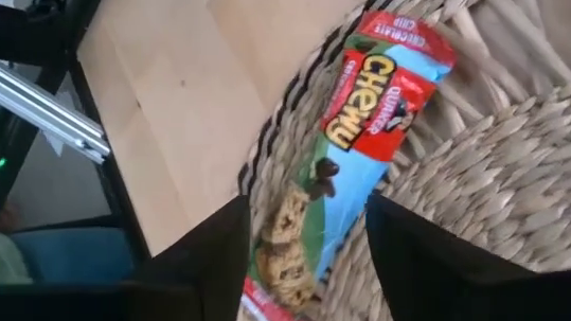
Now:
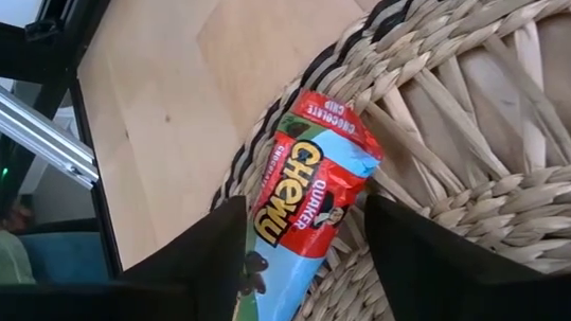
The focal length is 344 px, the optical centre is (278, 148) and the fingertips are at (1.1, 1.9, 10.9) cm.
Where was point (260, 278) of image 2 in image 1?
[330, 182]
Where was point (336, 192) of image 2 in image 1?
[409, 97]
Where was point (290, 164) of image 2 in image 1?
[363, 76]
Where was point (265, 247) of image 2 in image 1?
[336, 153]
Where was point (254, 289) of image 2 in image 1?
[324, 194]
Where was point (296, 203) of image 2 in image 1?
[370, 110]
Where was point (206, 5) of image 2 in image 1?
out of view
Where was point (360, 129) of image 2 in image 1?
[434, 39]
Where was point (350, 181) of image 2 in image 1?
[423, 87]
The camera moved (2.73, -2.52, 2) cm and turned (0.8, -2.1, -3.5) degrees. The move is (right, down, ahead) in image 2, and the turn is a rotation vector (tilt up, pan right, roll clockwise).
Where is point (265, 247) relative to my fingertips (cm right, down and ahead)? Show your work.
Match in image 1: (336, 153)
Lens distortion: small
Corrected for the turn = (336, 153) rotated by (-0.8, 2.1, 3.5) degrees = (349, 162)
Disparity in y = 162 - 247 = -85 px
Pixels from centre = 162 - 148 = 14 px
Depth = (focal length * move down - pixels from centre * move ahead) / disparity = (344 * (-2.52) - 14 * 2) / (-85) = (-866.88 - 28) / (-85) = -894.88 / (-85) = 10.5 cm
Right of the camera = (x - centre x) * depth / focal length = (265 - 278) * 10.5 / 344 = -0.4 cm
Down from the camera = (y - centre y) * depth / focal length = (247 - 148) * 10.5 / 344 = 3.0 cm
Offset = (right, down, depth) - fingertips = (-0.4, 3.0, 10.5) - (1.1, 1.9, 10.9) = (-1.5, 1.1, -0.4) cm
Between the fingers? yes
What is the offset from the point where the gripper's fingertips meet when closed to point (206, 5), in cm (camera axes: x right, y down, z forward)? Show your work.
Match in image 1: out of view, so can't triangulate
Depth ≈ 17.1 cm
Right of the camera = (x - centre x) * depth / focal length = (206 - 278) * 17.1 / 344 = -3.6 cm
Down from the camera = (y - centre y) * depth / focal length = (5 - 148) * 17.1 / 344 = -7.1 cm
Offset = (right, down, depth) - fingertips = (-3.6, -7.1, 17.1) - (1.1, 1.9, 10.9) = (-4.7, -9.0, 6.2) cm
Between the fingers? no
